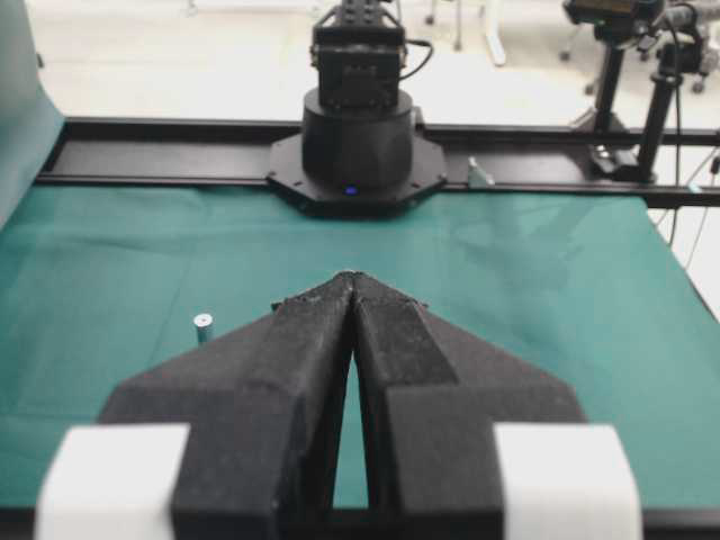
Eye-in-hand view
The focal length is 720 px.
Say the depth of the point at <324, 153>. 77.5 cm.
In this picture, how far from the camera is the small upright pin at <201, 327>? 49.2 cm.
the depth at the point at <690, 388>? 56.7 cm.
